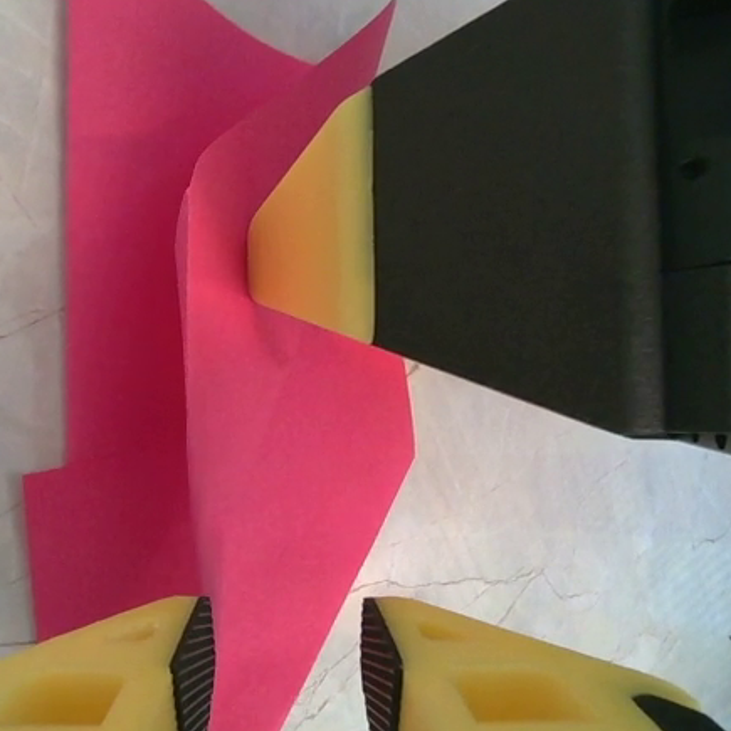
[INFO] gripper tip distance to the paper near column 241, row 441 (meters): 0.05
